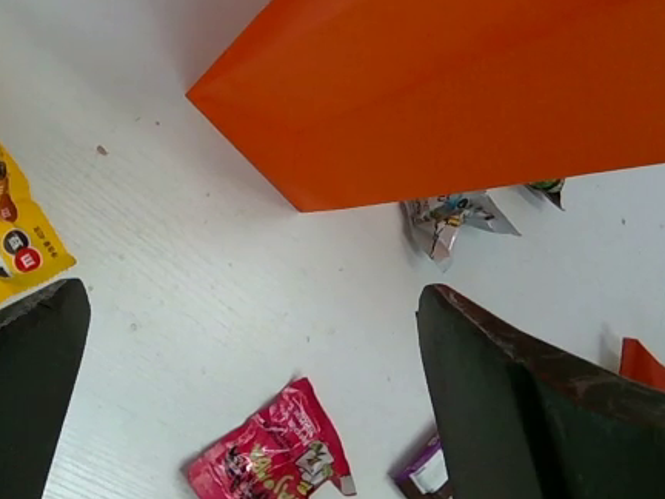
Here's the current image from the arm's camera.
Compared to pixel column 427, row 80, how much farther from the lens is pixel column 260, row 185 in centimeters?
Answer: Around 15.0 centimeters
Compared to pixel column 74, row 364, how much farther from the lens is the paper bag at pixel column 484, row 54 in centimeters?
Answer: Around 8.4 centimeters
Compared to pixel column 613, row 495, how much farther from the lens is pixel column 10, row 42 in centimeters?
Answer: Around 23.9 centimeters
Compared to pixel column 447, row 2, how much farther from the lens is pixel column 142, row 294 in centimeters?
Answer: Around 14.1 centimeters
Estimate depth: the silver candy at pixel column 453, row 221. [centimeters]
Answer: Around 46.0 centimeters
